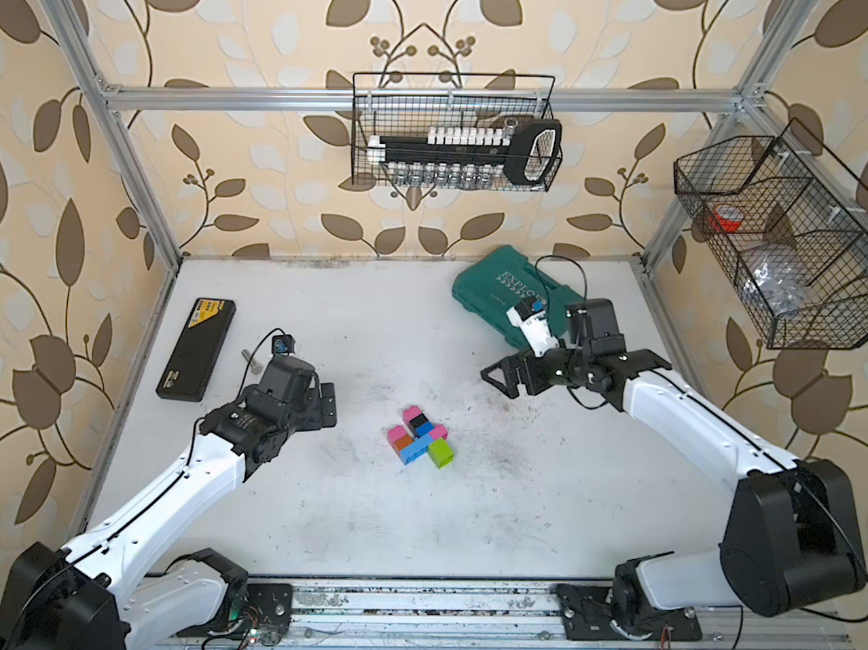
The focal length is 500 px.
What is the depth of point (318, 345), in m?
0.639
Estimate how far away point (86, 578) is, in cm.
41.5
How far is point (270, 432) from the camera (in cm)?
59.4
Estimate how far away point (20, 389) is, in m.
0.746
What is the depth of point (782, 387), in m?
0.881
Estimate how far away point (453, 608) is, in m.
0.765
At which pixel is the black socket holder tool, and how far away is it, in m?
(527, 152), 0.849 m
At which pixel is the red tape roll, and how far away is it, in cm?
(727, 216), 81.6 cm
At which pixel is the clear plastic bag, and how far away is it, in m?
(773, 272), 0.731 m
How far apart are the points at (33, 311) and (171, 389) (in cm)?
28.6
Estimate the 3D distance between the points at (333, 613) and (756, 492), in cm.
60.3
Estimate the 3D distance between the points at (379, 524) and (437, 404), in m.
0.252
